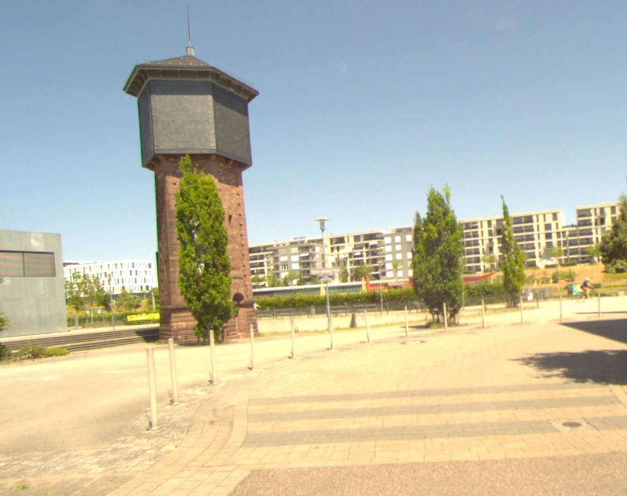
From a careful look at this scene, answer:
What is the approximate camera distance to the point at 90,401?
936 cm

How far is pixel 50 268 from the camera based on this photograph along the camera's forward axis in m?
46.8

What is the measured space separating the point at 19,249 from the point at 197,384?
40173mm

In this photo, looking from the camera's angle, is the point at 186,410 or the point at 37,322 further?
the point at 37,322

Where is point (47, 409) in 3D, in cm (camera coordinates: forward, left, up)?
(914, 416, -271)

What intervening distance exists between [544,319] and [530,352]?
9486mm

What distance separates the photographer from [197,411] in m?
7.71

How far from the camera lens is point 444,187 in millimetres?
17393

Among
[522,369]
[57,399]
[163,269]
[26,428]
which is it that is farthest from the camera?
[163,269]

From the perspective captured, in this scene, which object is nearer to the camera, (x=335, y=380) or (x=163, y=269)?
(x=335, y=380)

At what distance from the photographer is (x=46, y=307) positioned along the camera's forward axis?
4588 centimetres

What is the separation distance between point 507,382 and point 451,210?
11897 mm

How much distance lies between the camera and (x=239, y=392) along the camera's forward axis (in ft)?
29.8

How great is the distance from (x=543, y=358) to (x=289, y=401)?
543 centimetres

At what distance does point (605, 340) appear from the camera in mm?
10956

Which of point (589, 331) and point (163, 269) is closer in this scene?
point (589, 331)

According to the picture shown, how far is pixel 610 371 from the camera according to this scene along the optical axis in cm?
743

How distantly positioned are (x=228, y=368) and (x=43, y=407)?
147 inches

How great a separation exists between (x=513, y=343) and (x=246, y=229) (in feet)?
86.2

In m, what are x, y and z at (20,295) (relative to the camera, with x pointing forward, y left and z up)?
(44.72, 21.57, -4.08)

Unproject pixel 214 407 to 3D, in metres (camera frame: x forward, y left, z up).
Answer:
(7.86, 1.40, -2.48)

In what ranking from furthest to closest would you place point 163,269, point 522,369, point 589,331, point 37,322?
point 37,322 > point 163,269 > point 589,331 > point 522,369

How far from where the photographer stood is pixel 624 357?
849 centimetres
